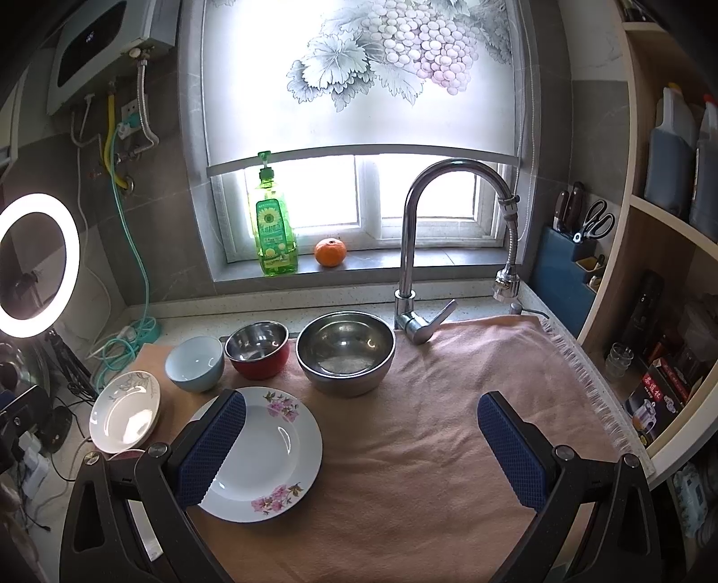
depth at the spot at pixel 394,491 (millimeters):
274
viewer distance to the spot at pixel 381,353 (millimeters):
404
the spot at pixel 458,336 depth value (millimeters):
493
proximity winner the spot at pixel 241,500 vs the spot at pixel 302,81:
spot at pixel 241,500
